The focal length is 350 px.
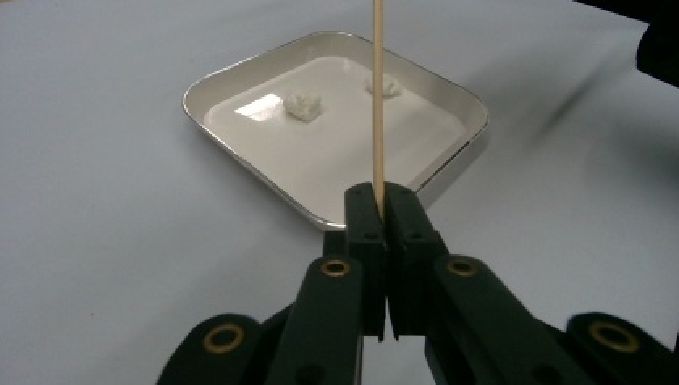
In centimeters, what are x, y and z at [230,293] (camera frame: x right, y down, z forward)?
(-4.7, 4.4, 15.1)

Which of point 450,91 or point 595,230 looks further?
point 450,91

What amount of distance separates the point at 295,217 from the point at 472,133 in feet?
0.426

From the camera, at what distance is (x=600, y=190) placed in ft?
0.696

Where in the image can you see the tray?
[257,170]

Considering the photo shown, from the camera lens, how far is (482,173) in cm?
21.3

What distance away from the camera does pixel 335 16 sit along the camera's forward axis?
1.120 ft

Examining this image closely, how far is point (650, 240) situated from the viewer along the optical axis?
0.189 m

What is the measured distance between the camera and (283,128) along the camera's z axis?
0.726ft

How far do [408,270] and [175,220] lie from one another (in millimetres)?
136

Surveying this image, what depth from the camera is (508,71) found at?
0.298m

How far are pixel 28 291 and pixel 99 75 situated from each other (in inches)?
6.51

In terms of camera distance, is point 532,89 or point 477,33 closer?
point 532,89

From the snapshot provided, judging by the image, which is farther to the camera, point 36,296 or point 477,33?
point 477,33

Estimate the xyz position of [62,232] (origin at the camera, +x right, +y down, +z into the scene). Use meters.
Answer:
(-0.130, 0.019, 0.163)

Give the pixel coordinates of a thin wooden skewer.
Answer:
[377,96]

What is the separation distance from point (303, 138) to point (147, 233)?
10.0cm

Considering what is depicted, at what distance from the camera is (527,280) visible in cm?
16.7

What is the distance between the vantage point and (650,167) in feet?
0.752
